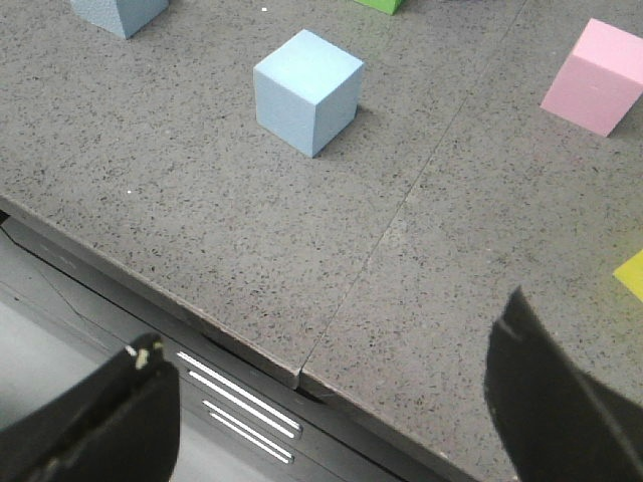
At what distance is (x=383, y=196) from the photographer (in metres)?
0.386

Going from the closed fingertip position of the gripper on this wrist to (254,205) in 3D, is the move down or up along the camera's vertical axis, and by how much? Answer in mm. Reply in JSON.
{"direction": "up", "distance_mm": 50}

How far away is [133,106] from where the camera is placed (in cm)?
41.2

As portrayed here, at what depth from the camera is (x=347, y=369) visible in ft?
1.023

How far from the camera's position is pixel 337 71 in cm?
36.8

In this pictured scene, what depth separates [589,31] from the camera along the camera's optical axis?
1.375 ft

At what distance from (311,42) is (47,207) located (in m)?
0.229

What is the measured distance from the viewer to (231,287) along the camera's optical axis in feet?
1.099

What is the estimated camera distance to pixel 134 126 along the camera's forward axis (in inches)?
15.80

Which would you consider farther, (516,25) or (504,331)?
(516,25)

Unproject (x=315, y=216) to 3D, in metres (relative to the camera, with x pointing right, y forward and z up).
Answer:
(-0.002, 0.371, 0.010)

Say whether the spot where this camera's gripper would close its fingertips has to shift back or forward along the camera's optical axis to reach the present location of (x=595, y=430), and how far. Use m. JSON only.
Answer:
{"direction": "back", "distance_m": 0.044}

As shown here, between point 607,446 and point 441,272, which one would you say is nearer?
point 607,446

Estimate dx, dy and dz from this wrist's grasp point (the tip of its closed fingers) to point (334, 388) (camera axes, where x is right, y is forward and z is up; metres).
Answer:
(0.007, 0.188, -0.066)

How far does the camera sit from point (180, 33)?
465 millimetres

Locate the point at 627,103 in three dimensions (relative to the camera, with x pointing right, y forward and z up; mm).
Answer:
(252, 407, 102)

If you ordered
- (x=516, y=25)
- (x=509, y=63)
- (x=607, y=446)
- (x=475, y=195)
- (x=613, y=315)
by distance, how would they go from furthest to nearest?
(x=516, y=25)
(x=509, y=63)
(x=475, y=195)
(x=613, y=315)
(x=607, y=446)

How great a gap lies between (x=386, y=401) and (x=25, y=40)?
42.9 centimetres

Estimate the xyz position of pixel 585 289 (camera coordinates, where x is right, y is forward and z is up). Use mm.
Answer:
(191, 357, -43)

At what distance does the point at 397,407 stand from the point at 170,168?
9.40 inches

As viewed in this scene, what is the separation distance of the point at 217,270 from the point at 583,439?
0.939 feet

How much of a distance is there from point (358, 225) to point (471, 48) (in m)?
0.243

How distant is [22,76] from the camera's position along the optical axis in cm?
41.9

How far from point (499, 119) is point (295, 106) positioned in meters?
0.193

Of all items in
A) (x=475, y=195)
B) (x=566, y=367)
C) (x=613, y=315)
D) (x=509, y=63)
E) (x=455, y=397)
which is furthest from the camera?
(x=509, y=63)

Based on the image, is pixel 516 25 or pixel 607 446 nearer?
pixel 607 446

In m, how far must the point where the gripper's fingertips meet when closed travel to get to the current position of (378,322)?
0.219
